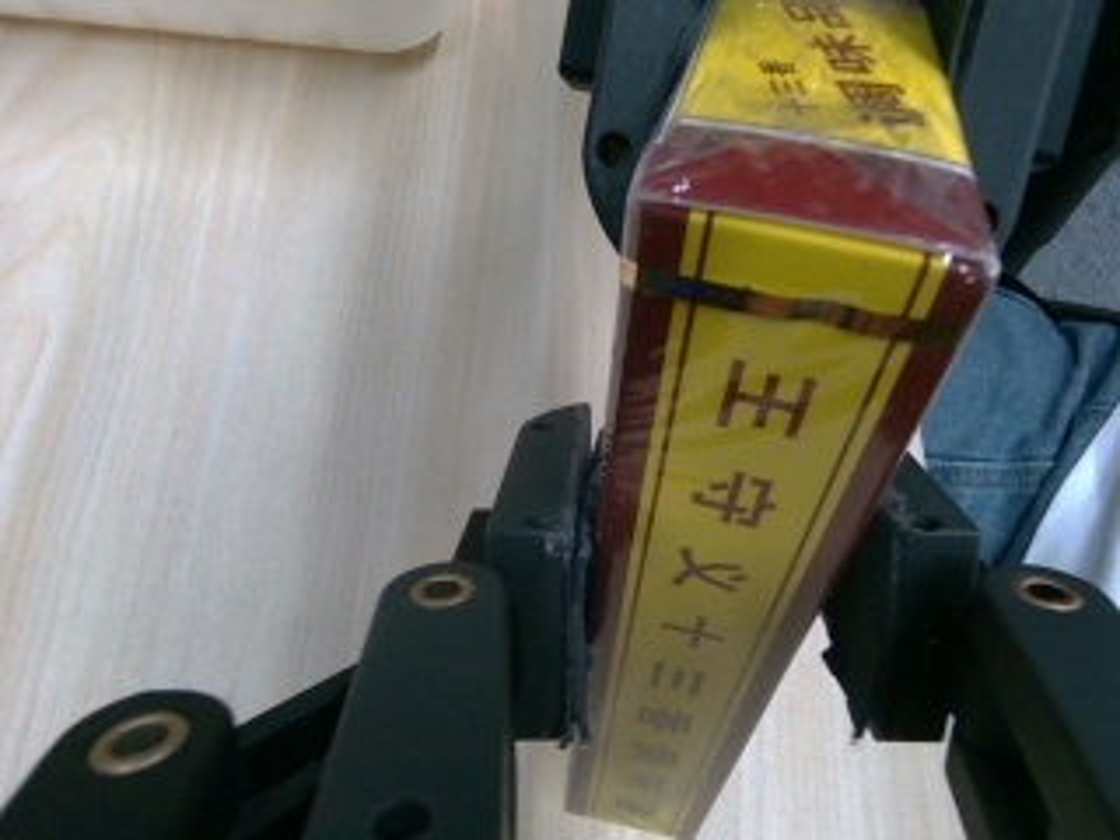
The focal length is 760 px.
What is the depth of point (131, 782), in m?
0.051
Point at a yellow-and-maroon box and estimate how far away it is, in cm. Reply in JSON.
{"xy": [813, 250], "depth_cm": 5.3}
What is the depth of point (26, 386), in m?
0.181
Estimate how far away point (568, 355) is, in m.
0.207
